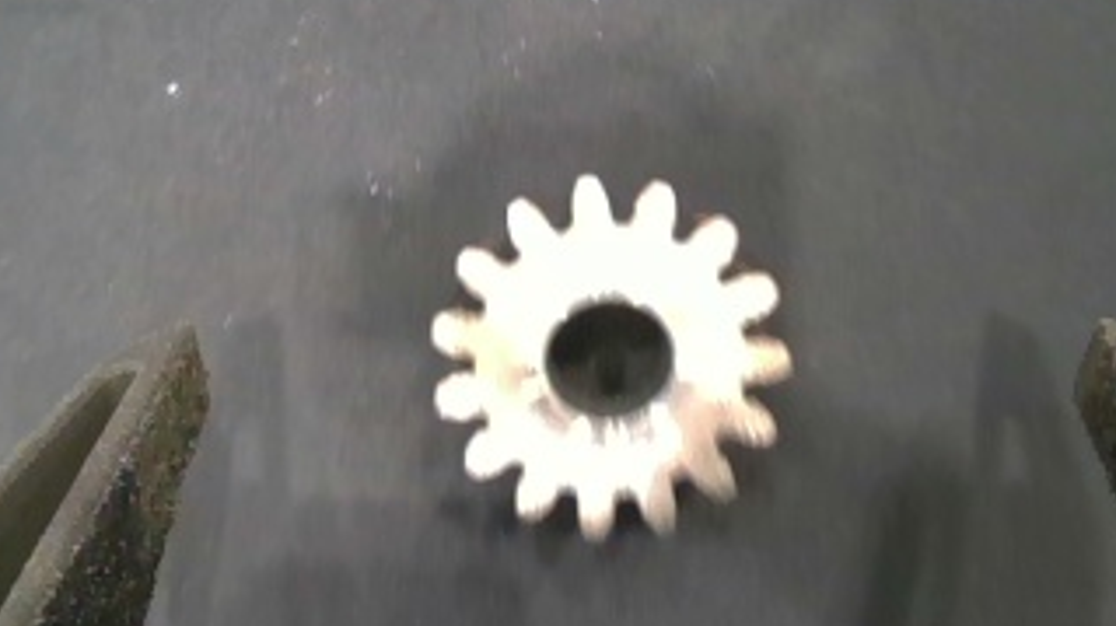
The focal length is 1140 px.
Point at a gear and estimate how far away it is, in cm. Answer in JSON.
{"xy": [610, 351], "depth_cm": 15.8}
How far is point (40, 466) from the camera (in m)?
0.099
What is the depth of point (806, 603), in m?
0.165
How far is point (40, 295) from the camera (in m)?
0.161
